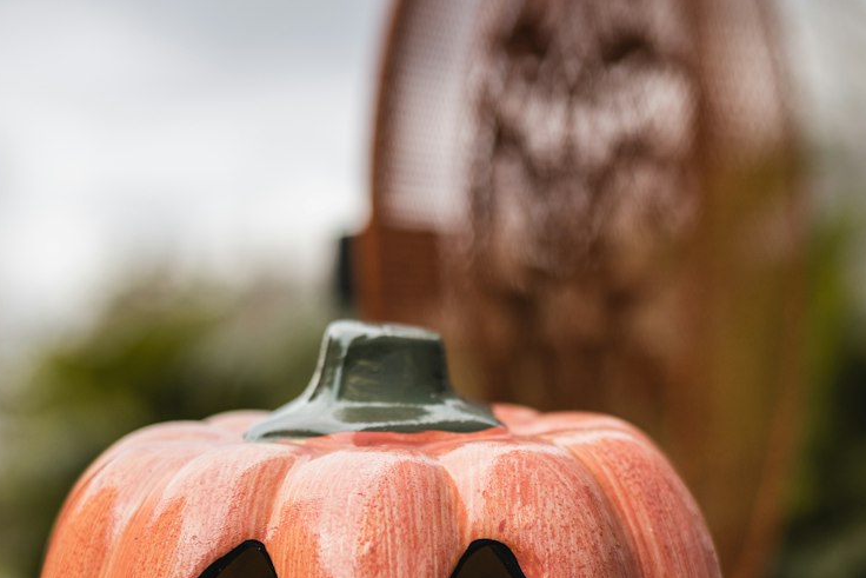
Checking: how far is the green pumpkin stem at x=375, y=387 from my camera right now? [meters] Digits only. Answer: 0.435
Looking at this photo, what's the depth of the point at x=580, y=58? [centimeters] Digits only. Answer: 60.9
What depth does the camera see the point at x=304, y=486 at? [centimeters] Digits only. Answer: 39.7
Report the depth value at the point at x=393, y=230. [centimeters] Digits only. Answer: 56.1
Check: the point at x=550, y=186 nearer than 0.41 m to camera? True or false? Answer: False
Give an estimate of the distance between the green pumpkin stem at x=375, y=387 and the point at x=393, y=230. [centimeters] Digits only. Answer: 13.6
